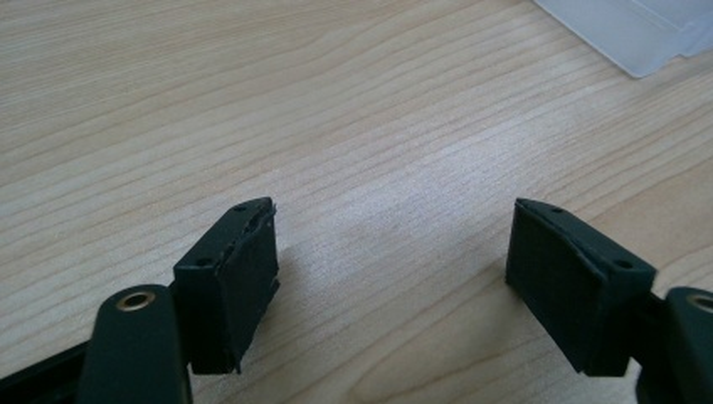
### Distance from the bare table seen at [254, 101] to the spot at pixel [343, 204]?
About 0.057 m

### What's the distance to the bare table seen at [254, 101] from the camera position?
About 0.139 m

### What is the distance between the camera and the spot at pixel [406, 248]?
About 0.109 m

### Do you think the spot at pixel [147, 231] or the spot at pixel [352, 79] is closer to the camera?
The spot at pixel [147, 231]

